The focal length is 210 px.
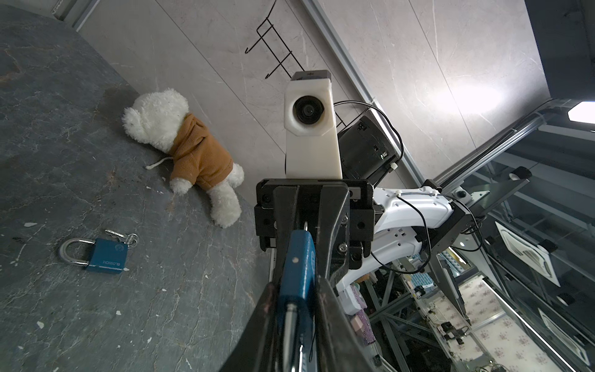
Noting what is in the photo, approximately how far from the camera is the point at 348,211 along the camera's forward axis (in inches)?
6.25

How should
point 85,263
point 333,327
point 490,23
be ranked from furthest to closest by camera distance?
1. point 490,23
2. point 85,263
3. point 333,327

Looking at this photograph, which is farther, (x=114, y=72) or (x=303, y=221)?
(x=114, y=72)

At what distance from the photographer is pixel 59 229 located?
246 millimetres

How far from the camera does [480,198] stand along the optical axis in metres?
0.675

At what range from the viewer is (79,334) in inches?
8.20

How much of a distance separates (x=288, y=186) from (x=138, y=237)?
0.288m

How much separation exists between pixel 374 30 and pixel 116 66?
0.705m

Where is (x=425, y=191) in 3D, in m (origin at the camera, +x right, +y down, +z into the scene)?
(0.250, 0.028, 0.404)

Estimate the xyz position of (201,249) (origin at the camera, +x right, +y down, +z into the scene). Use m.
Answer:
(-0.184, 0.131, 0.398)

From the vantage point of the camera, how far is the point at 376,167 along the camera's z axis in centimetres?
23.9

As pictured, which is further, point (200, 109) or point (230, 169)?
point (200, 109)

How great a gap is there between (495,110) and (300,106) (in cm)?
82.6

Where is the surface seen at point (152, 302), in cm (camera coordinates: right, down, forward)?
(-19.4, 15.8, 28.0)

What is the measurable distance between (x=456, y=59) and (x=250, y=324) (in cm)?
80.3

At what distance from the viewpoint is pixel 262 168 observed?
27.25 inches

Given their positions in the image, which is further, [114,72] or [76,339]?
[114,72]

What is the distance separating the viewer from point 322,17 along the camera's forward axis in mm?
530

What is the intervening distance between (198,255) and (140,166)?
0.195m

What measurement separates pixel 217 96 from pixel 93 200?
40.6 centimetres

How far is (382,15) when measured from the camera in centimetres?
55.4

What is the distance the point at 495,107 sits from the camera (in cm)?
65.8

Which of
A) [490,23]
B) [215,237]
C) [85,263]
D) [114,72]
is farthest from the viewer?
[490,23]
